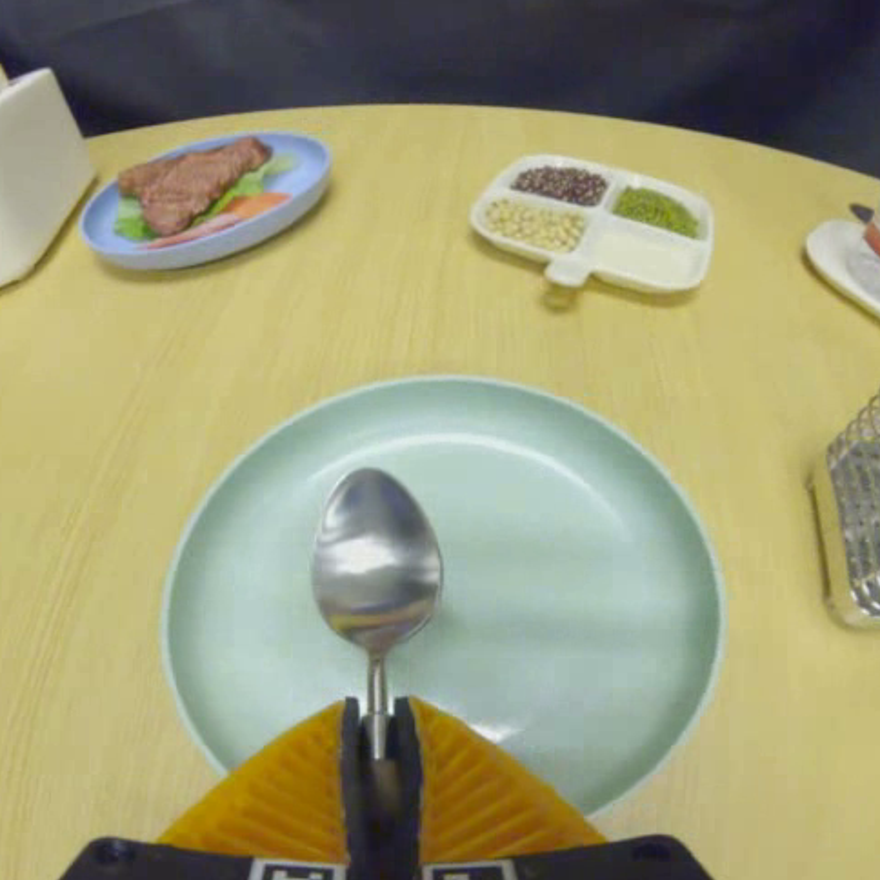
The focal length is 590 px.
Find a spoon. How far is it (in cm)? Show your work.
Position in the image: (375, 624)
Endpoints: (331, 627), (441, 589)
Size in pixels = sqrt((441 - 331)**2 + (627 - 589)**2) = 116 px
True size ~ 3.6 cm
Distance = focal length * true size / size in pixels = 590 * 3.6 / 116 = 18.3 cm
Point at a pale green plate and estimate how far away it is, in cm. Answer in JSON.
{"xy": [562, 655], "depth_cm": 19.0}
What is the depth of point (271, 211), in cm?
34.1
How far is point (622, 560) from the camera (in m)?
0.209
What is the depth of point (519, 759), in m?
0.167
